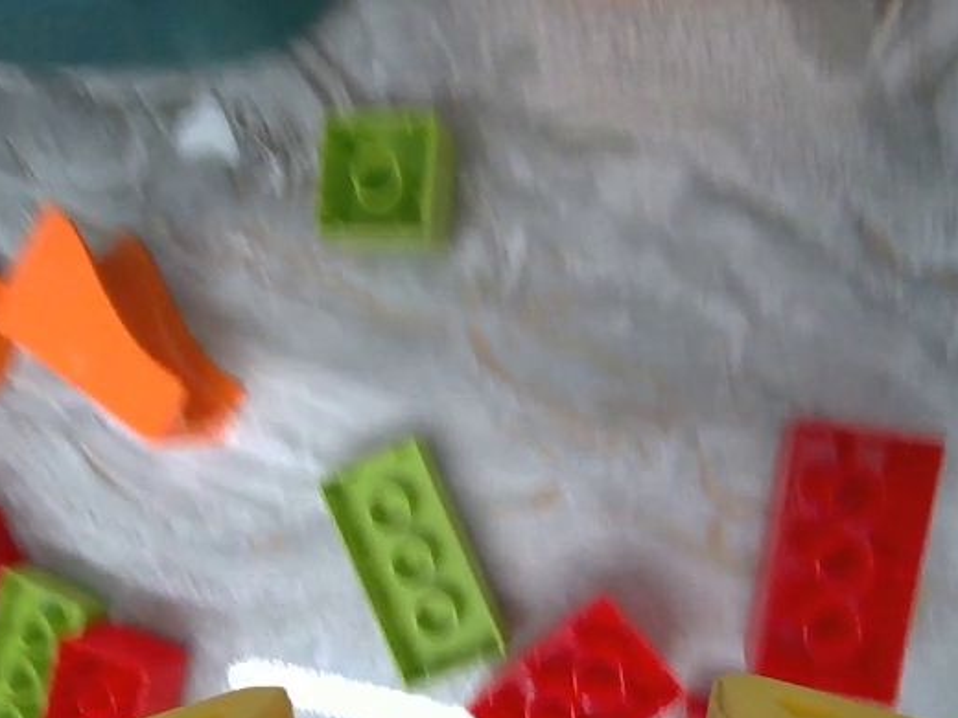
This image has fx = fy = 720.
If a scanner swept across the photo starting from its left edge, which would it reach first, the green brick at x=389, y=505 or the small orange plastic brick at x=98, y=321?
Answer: the small orange plastic brick
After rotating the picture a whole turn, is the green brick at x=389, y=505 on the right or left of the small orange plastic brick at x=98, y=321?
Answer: right
